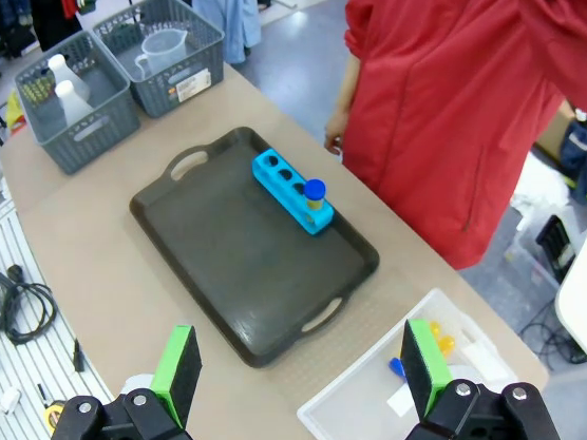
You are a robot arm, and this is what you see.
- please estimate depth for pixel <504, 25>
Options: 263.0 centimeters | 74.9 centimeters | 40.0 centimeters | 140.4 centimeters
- 40.0 centimeters
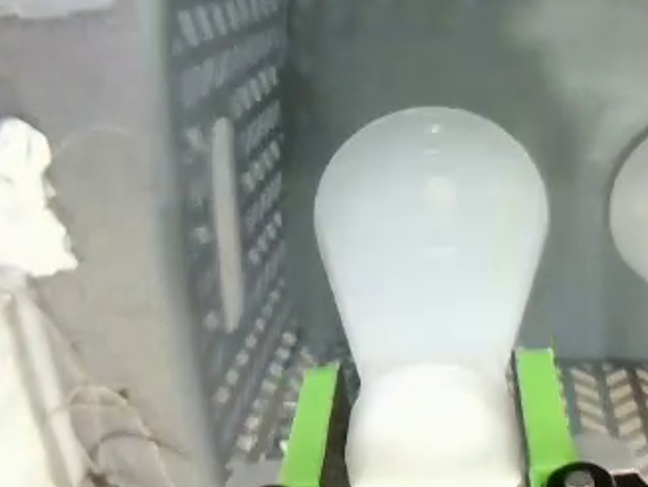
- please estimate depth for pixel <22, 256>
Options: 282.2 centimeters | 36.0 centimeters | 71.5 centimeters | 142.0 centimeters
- 142.0 centimeters
